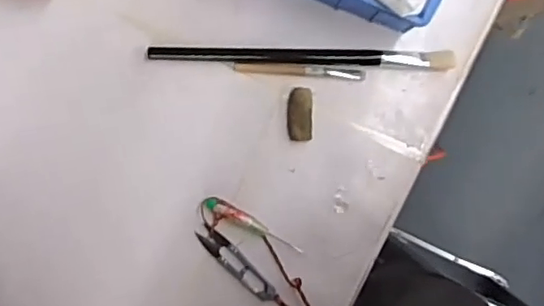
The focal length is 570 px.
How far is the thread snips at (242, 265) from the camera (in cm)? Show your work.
Opposite edges: (207, 234), (274, 301)
True size parallel to the image plane ≈ 9.8 cm
Apparent size = √((274 - 207)² + (301 - 234)²) = 95 px
Distance from the camera = focal length × true size / apparent size = 570 × 9.8 / 95 = 58.8 cm
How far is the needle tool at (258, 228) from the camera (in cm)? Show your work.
Opposite edges: (202, 219), (302, 250)
True size parallel to the image plane ≈ 10.7 cm
Apparent size = √((302 - 202)² + (250 - 219)²) = 105 px
Distance from the camera = focal length × true size / apparent size = 570 × 10.7 / 105 = 58.1 cm
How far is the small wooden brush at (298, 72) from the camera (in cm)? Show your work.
Opposite edges: (232, 66), (365, 75)
True size parallel to the image plane ≈ 13.2 cm
Apparent size = √((365 - 232)² + (75 - 66)²) = 133 px
Distance from the camera = focal length × true size / apparent size = 570 × 13.2 / 133 = 56.6 cm
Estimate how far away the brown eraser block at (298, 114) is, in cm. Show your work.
Opposite edges: (300, 86), (298, 142)
True size parallel to the image plane ≈ 5.5 cm
Apparent size = √((300 - 298)² + (142 - 86)²) = 56 px
Distance from the camera = focal length × true size / apparent size = 570 × 5.5 / 56 = 56.0 cm
